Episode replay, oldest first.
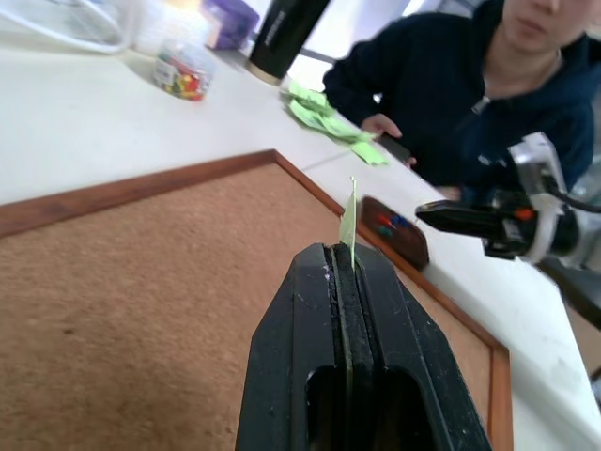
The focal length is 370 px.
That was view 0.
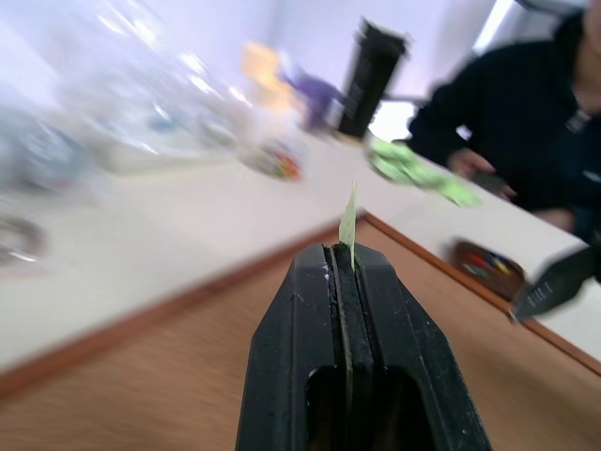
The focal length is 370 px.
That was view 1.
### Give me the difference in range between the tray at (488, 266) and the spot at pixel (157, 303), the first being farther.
Roughly 0.174m

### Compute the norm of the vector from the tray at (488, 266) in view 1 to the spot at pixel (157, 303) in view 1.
Roughly 0.358m

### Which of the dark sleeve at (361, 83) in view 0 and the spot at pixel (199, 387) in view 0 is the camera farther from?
The dark sleeve at (361, 83) in view 0

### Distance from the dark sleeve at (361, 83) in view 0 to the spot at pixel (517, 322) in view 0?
Roughly 0.626m

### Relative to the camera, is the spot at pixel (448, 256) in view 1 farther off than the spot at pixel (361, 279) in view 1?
Yes

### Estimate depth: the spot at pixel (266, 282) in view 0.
Roughly 0.236m

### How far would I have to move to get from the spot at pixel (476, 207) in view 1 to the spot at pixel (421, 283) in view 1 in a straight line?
Roughly 0.342m

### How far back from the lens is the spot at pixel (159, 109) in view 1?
Roughly 0.401m

